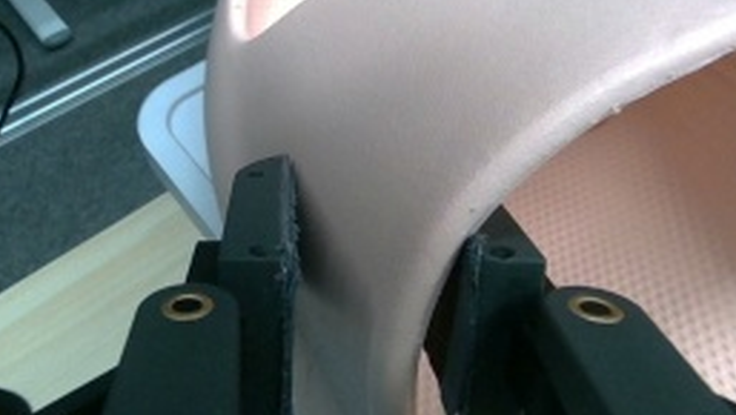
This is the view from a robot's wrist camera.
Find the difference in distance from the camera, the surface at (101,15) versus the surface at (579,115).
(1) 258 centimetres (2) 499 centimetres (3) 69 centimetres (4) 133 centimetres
4
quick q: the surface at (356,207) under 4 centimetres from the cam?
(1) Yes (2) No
2
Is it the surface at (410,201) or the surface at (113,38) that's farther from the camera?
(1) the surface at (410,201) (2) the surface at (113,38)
2
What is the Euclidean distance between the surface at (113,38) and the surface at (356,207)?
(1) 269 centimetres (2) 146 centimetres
2
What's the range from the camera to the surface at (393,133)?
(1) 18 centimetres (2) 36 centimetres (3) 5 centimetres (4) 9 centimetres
4
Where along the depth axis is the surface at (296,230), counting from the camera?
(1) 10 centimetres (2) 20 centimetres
1
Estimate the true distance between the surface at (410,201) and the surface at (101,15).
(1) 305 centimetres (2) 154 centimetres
2
